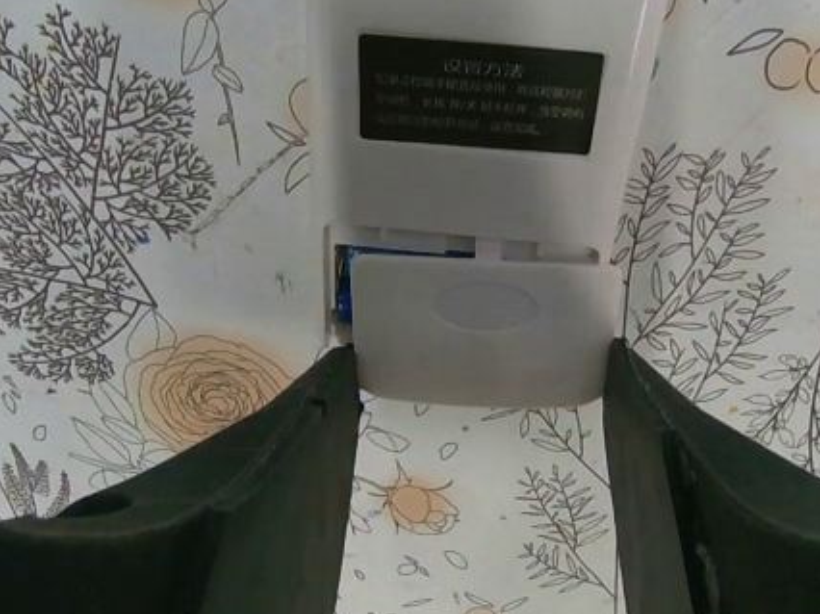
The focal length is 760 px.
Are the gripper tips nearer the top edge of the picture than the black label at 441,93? no
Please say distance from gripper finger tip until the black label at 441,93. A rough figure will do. about 0.06 metres
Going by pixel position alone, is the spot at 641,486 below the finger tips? yes
